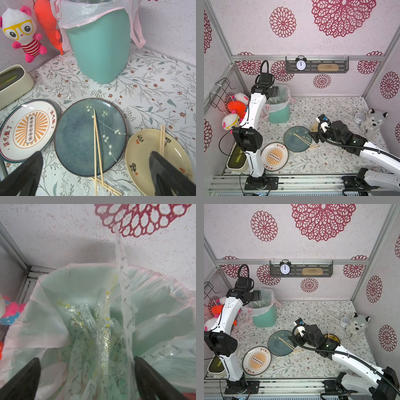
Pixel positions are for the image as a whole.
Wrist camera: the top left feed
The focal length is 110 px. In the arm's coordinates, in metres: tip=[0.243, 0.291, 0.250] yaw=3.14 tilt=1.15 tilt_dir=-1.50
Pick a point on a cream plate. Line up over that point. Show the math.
Cream plate: at (144, 153)
Spot straight below the gripper: (110, 180)
Gap right in the picture ~ 0.096 m
Gap up in the picture ~ 0.058 m
Picture right, in the arm's axes = (cos(yaw), sin(yaw)) = (cos(3.14), sin(3.14)) = (-1.000, 0.002)
Picture up, in the arm's axes = (-sin(yaw), cos(yaw)) = (-0.002, -1.000)
Move = gap right * picture right + gap up * picture up = 0.096 * (-1.000, 0.002) + 0.058 * (-0.002, -1.000) = (-0.096, -0.058) m
Target = tip + move = (0.243, 0.291) + (-0.096, -0.058) = (0.147, 0.233) m
Distance to move = sqrt((-0.096)**2 + (-0.058)**2) = 0.112 m
Lined up before moving (within 0.02 m)? 0.112 >= 0.02, so no
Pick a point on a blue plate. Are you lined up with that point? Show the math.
Blue plate: at (76, 135)
Spot straight below the gripper: (110, 180)
Gap right in the picture ~ -0.097 m
Gap up in the picture ~ 0.106 m
Picture right, in the arm's axes = (cos(yaw), sin(yaw)) = (cos(3.14), sin(3.14)) = (-1.000, 0.002)
Picture up, in the arm's axes = (-sin(yaw), cos(yaw)) = (-0.002, -1.000)
Move = gap right * picture right + gap up * picture up = -0.097 * (-1.000, 0.002) + 0.106 * (-0.002, -1.000) = (0.097, -0.106) m
Target = tip + move = (0.243, 0.291) + (0.097, -0.106) = (0.340, 0.185) m
Distance to move = sqrt(0.097**2 + (-0.106)**2) = 0.144 m
Lined up (within 0.02 m)? 0.144 >= 0.02, so no
